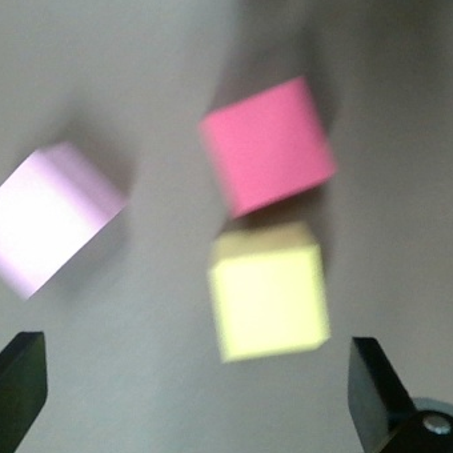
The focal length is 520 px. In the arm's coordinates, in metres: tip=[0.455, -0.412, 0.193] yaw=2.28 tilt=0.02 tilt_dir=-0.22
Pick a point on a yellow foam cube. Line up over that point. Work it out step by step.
Yellow foam cube: at (267, 279)
Going straight down, the gripper lands at: (221, 227)
Gap right in the image ~ 0.030 m
Gap up in the image ~ -0.018 m
Image right, in the arm's axes = (cos(yaw), sin(yaw)) = (cos(2.28), sin(2.28)) = (-0.651, 0.759)
Image up, in the arm's axes = (-sin(yaw), cos(yaw)) = (-0.759, -0.651)
Move = gap right * image right + gap up * image up = 0.030 * (-0.651, 0.759) + (-0.018) * (-0.759, -0.651) = (-0.006, 0.034) m
Goal = tip + move = (0.455, -0.412) + (-0.006, 0.034) = (0.449, -0.378) m
Distance to move = sqrt((-0.006)**2 + 0.034**2) = 0.035 m
Lined up before moving (within 0.02 m)? 0.035 >= 0.02, so no
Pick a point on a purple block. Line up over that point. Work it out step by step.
Purple block: at (56, 201)
Going straight down, the gripper lands at: (221, 227)
Gap right in the image ~ -0.093 m
Gap up in the image ~ 0.030 m
Image right, in the arm's axes = (cos(yaw), sin(yaw)) = (cos(2.28), sin(2.28)) = (-0.651, 0.759)
Image up, in the arm's axes = (-sin(yaw), cos(yaw)) = (-0.759, -0.651)
Move = gap right * image right + gap up * image up = -0.093 * (-0.651, 0.759) + 0.030 * (-0.759, -0.651) = (0.038, -0.090) m
Goal = tip + move = (0.455, -0.412) + (0.038, -0.090) = (0.493, -0.502) m
Distance to move = sqrt(0.038**2 + (-0.090)**2) = 0.098 m
Lined up before moving (within 0.02 m)? 0.098 >= 0.02, so no
